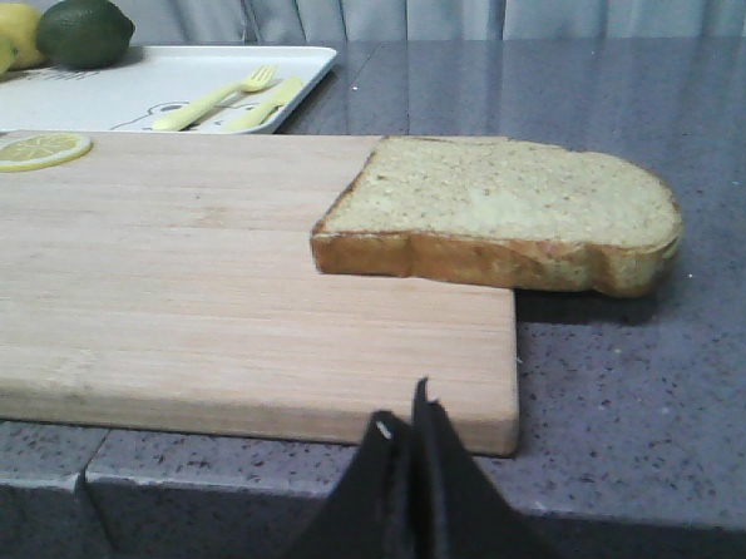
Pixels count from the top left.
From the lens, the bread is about 10.1 inches away.
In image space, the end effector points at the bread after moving up.
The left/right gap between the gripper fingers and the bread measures 1.5 inches to the right.
